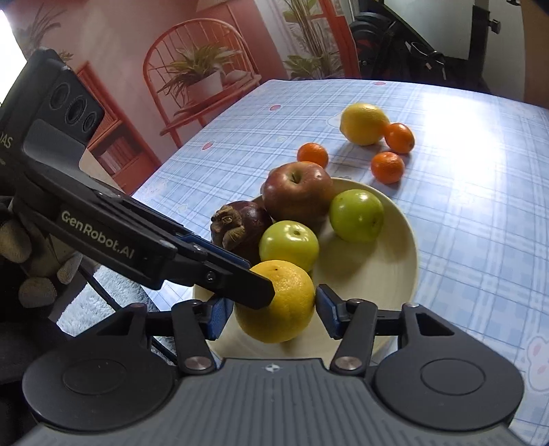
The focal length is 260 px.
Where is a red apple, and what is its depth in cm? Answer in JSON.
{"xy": [298, 191], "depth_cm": 20.2}
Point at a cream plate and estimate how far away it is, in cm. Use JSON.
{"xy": [378, 271], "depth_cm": 18.5}
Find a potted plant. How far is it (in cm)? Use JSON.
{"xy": [197, 71], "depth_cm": 79.0}
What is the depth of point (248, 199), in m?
0.320
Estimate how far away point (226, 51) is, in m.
0.783
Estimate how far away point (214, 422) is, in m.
0.037
